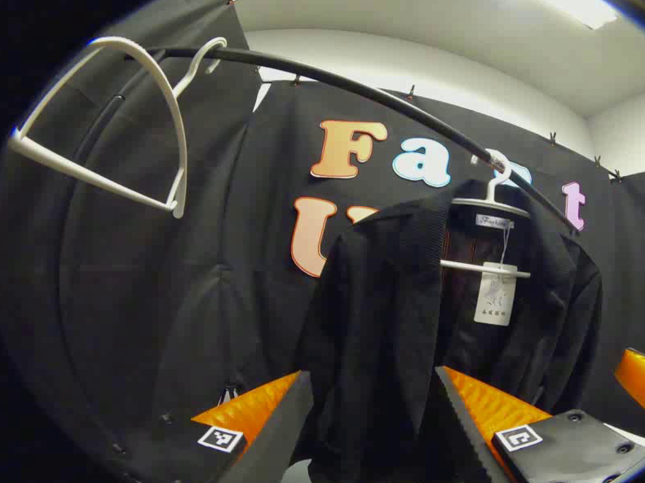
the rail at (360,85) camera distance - 0.222 m
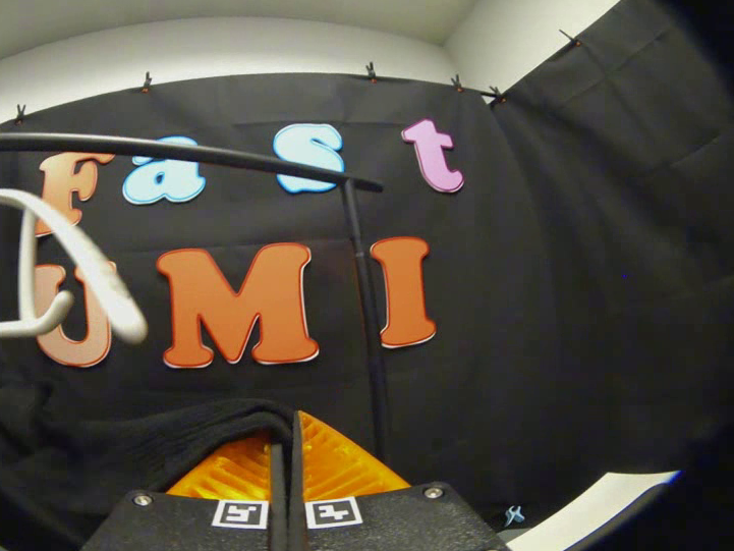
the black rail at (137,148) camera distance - 0.201 m
